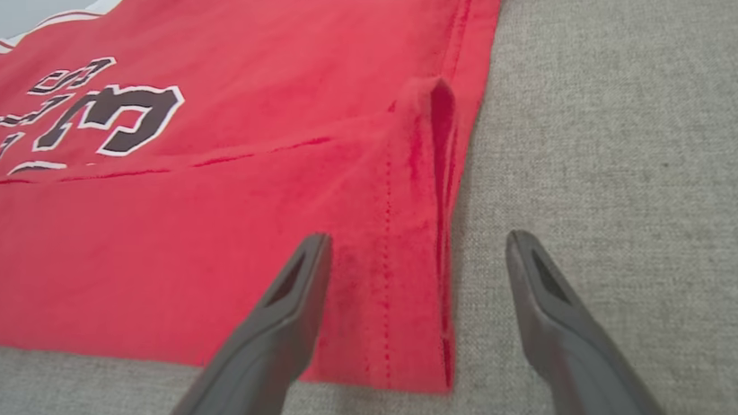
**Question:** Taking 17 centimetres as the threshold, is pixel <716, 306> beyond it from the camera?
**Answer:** Nope.

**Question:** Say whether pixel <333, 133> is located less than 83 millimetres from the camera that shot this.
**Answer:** Nope.

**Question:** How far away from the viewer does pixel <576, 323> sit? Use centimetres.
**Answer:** Around 7.4 centimetres.

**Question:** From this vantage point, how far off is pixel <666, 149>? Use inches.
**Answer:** That's 4.5 inches.

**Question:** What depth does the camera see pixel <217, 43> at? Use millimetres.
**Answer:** Around 257 millimetres.

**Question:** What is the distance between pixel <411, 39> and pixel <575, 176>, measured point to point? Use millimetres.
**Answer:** Just about 100 millimetres.

